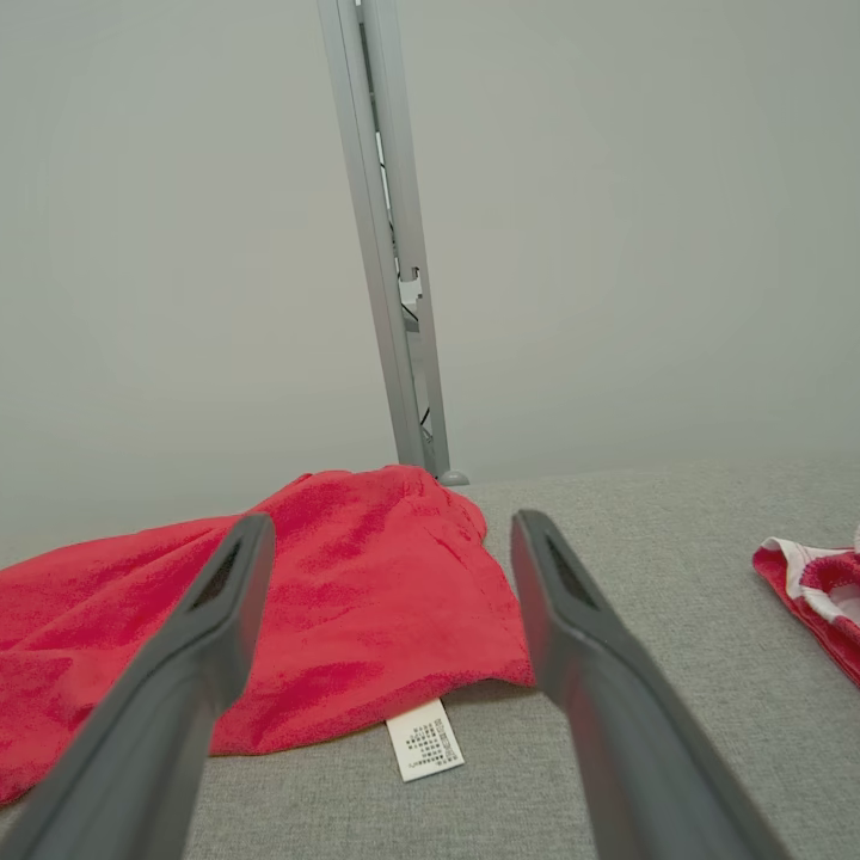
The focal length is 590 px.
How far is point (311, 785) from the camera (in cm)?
22.8
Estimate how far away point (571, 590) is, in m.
0.090
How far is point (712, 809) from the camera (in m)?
0.057
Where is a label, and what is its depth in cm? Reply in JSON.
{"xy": [425, 739], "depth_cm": 23.5}
